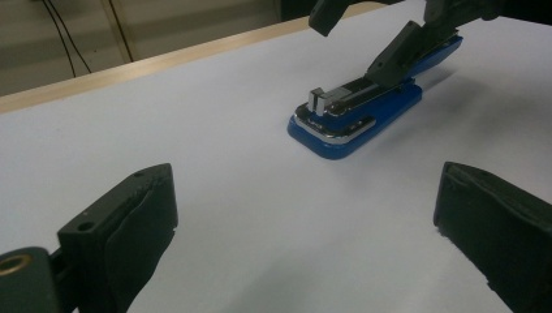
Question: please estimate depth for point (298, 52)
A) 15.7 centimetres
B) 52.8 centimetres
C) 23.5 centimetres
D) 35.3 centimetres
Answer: D

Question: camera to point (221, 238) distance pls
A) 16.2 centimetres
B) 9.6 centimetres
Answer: A

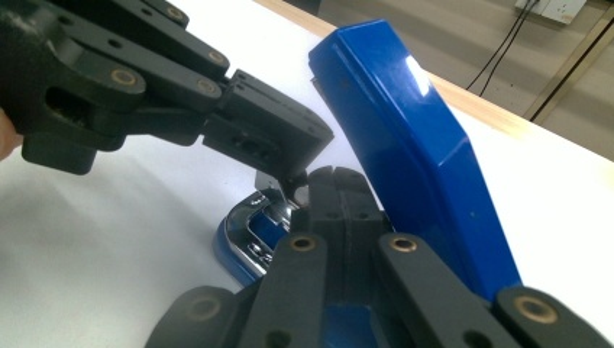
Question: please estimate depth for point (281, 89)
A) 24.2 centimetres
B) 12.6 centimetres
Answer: A

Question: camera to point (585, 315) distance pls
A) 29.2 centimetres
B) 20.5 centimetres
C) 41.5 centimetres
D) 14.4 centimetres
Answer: D

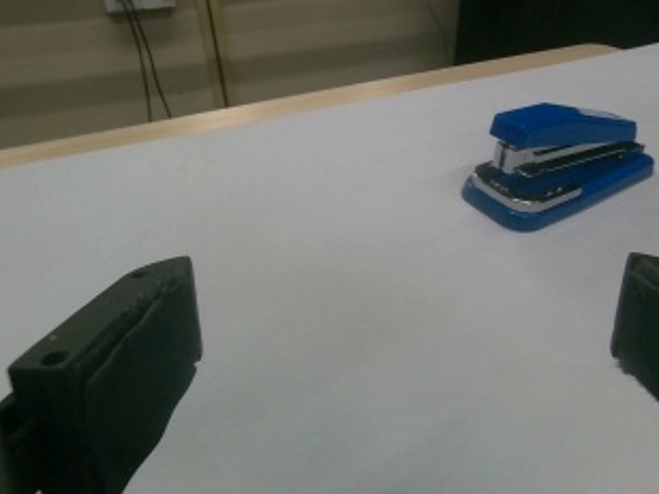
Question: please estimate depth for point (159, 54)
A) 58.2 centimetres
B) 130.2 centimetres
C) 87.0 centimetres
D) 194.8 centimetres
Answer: B

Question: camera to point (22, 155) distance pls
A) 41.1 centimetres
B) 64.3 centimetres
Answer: A

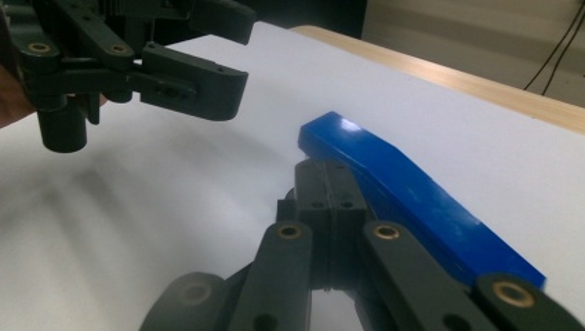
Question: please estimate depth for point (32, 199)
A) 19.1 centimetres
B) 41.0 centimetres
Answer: A

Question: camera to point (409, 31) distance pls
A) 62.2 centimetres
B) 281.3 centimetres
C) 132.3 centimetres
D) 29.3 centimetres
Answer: C

